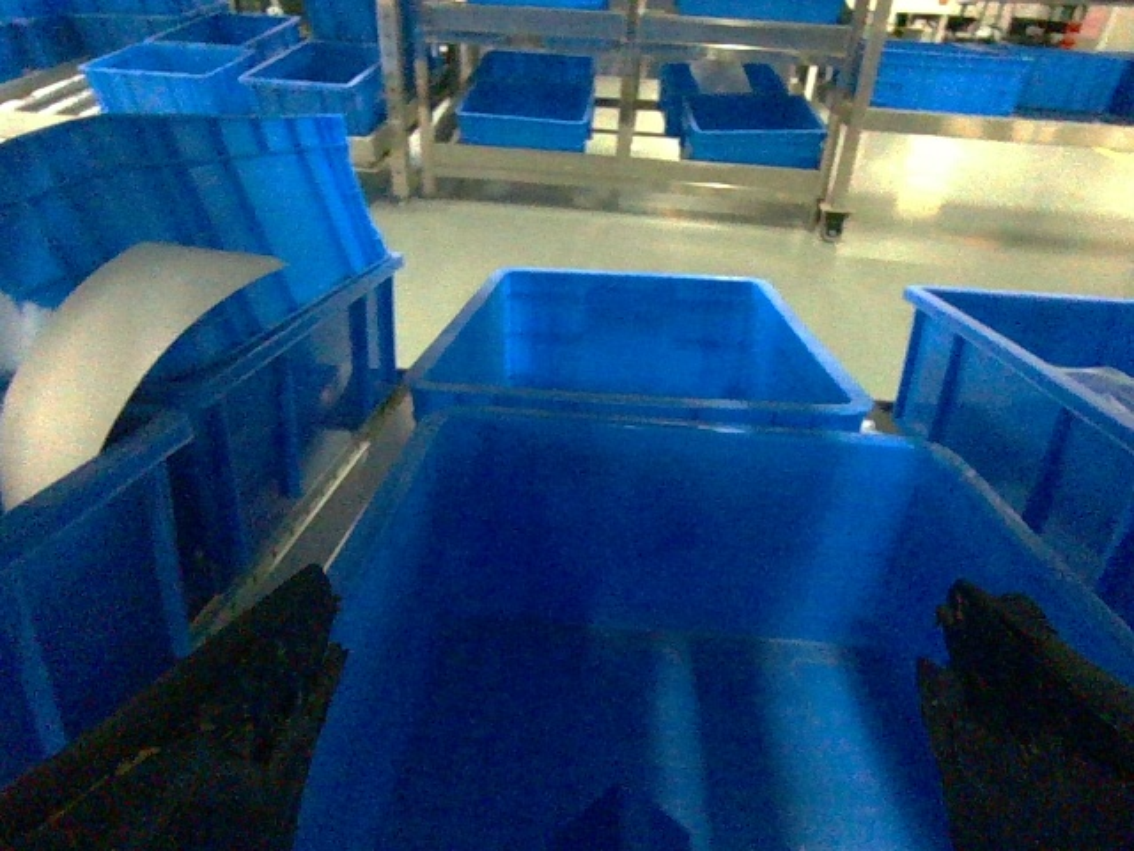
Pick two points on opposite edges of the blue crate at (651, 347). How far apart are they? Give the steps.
Physical size ~ 32.4 cm
Edge pixels: (438, 340), (829, 354)
Size in pixels = sqrt((829 - 438)**2 + (354 - 340)**2) = 391 px
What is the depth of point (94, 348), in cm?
38.7
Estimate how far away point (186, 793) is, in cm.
6.6
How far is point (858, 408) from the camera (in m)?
0.480
